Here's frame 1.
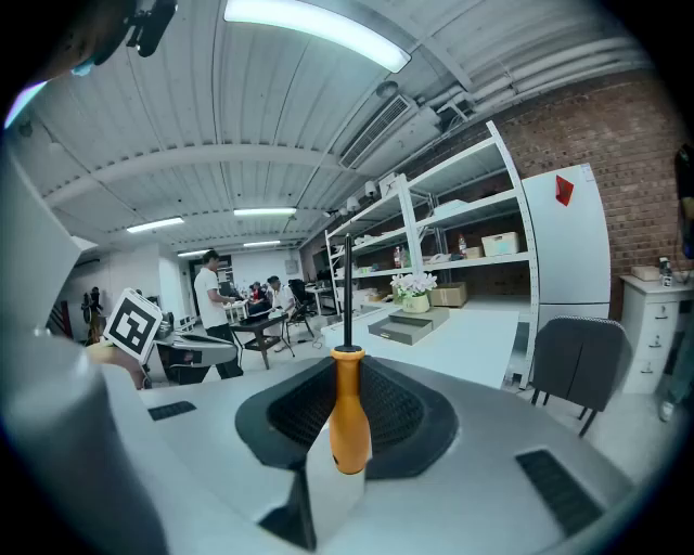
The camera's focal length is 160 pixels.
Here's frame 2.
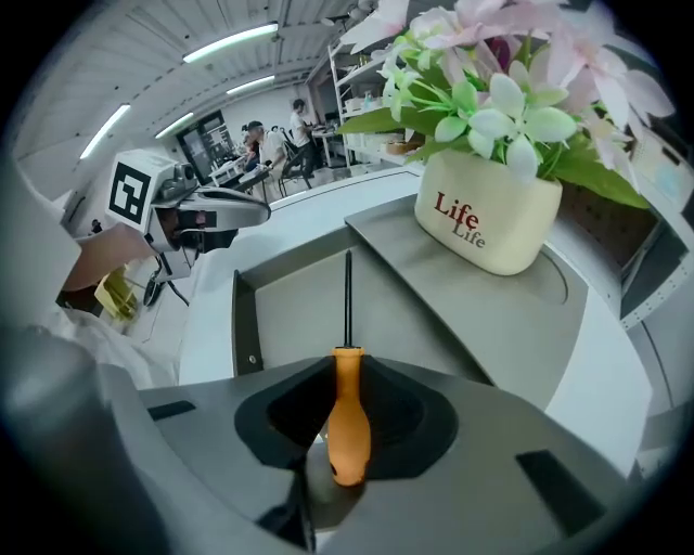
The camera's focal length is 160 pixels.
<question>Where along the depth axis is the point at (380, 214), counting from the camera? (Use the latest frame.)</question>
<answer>0.6 feet.</answer>
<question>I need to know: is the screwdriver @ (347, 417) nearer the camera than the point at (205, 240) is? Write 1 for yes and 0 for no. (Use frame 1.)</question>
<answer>1</answer>
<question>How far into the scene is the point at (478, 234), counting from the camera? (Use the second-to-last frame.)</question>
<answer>4.8 feet.</answer>
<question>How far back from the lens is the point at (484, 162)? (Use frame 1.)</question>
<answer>3.3 feet.</answer>
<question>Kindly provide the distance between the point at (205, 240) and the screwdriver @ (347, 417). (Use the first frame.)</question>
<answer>21.0 feet.</answer>
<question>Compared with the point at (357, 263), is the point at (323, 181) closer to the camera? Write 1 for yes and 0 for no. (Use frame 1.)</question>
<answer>1</answer>
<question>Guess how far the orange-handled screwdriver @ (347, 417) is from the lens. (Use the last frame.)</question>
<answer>0.3 feet.</answer>
